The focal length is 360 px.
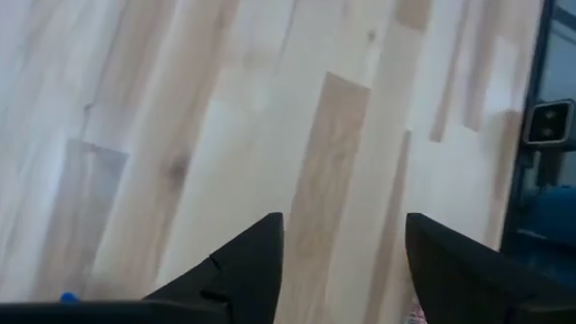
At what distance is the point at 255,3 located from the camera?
308 millimetres

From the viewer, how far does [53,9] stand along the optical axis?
0.266 metres

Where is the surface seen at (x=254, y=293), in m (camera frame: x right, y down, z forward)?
(-0.007, 0.027, 0.072)

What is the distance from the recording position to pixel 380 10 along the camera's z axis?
0.342 meters

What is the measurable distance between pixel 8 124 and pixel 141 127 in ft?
0.271

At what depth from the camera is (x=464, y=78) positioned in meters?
0.364

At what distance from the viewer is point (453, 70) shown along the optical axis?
1.185 ft

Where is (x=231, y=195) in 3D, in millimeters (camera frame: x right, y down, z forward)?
(-45, 27, 291)

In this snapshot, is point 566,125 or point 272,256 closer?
point 272,256

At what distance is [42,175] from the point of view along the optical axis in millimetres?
257

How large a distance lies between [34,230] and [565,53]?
6.610 ft

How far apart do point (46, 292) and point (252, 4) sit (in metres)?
0.265

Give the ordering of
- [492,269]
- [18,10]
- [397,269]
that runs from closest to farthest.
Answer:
[492,269], [18,10], [397,269]

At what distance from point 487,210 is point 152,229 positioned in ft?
1.054

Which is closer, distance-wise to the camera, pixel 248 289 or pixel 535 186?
pixel 248 289

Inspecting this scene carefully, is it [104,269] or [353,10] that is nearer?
[104,269]

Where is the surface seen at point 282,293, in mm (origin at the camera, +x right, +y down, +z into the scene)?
(-4, 109, 297)

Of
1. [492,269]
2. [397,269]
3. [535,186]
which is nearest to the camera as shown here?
[492,269]

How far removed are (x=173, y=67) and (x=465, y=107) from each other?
0.931 ft

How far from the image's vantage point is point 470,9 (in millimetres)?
373

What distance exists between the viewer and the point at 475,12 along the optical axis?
0.376m

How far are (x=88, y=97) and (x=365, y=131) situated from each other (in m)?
0.225

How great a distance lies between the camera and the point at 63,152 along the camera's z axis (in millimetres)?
262
